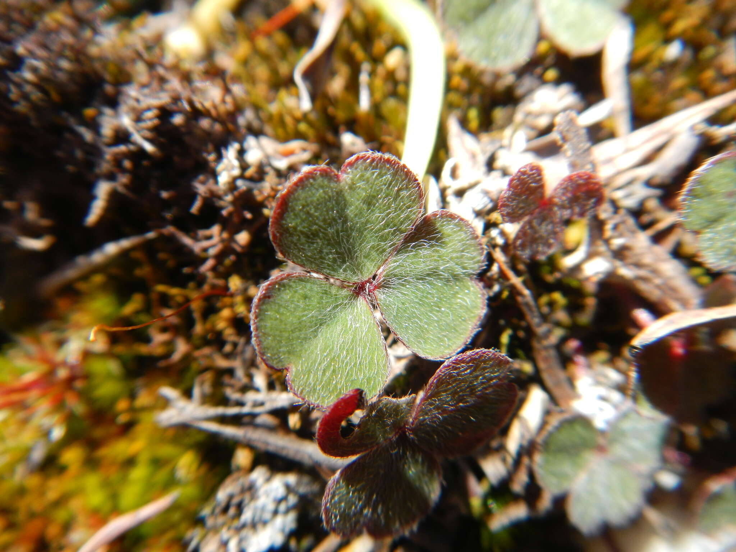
| direct distance the clover-like leaf at (x=363, y=278)–the green leaflet at (x=346, y=216) | 0.6 cm |
| the dark purple leaf at (x=382, y=491) depth value | 3.9 cm |
| camera range to the pale dry stick at (x=251, y=436) | 4.4 cm |
| camera depth of the green leaflet at (x=346, y=216) | 3.9 cm |
| camera range to the clover-like leaf at (x=363, y=278) | 4.2 cm |
| the point at (x=561, y=68) camera distance | 5.4 cm |
| the point at (x=286, y=211) depth estimate | 3.7 cm |
